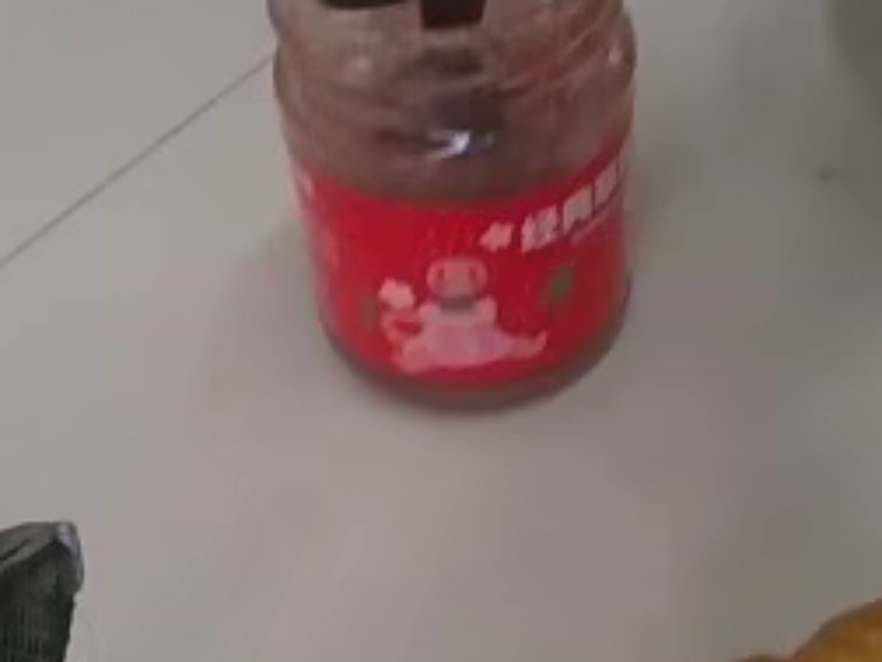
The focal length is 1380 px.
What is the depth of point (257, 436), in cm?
24.8
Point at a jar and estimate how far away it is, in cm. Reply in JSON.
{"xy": [460, 152], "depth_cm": 19.8}
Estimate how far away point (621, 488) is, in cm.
23.5
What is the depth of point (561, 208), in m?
0.212
